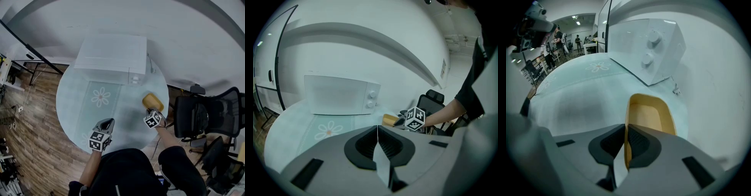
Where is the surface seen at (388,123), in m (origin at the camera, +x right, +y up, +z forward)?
(0.083, -0.172, 0.355)

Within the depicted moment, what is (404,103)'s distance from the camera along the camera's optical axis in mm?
1105

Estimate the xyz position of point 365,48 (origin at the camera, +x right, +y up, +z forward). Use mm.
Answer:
(-117, 543, 519)

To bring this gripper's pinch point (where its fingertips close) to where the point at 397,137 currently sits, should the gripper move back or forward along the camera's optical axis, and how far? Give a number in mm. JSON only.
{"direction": "back", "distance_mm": 51}

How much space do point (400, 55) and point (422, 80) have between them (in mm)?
760

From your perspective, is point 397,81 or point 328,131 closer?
point 328,131

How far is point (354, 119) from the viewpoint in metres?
0.369

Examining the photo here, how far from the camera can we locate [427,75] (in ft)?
3.333

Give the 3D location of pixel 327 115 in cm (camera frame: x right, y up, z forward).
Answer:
(-32.1, -12.1, 30.7)

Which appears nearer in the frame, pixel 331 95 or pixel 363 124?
pixel 331 95

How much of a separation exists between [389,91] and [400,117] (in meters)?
0.567

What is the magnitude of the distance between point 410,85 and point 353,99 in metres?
1.018

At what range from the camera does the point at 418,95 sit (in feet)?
3.794

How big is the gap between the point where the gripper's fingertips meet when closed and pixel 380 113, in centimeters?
41.3

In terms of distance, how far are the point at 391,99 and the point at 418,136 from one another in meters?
0.900

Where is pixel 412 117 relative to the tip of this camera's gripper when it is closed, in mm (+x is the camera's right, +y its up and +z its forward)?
(142, -30, 98)

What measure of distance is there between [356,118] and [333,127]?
0.156 m

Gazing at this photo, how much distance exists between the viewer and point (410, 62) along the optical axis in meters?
0.760

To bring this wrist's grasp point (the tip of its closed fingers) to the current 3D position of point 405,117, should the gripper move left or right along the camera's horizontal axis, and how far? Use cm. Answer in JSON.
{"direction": "right", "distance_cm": 16.2}

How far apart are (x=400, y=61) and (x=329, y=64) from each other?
881 millimetres

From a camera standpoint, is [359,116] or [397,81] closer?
[359,116]

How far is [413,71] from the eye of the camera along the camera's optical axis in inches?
33.20

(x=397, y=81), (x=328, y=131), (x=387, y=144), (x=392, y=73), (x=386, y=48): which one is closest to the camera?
(x=387, y=144)

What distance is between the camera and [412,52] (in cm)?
54.5

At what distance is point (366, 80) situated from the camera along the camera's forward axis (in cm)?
35.5

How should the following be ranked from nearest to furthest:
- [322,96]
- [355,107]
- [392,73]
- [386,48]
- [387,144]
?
[387,144]
[322,96]
[355,107]
[386,48]
[392,73]

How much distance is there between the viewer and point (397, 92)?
0.920m
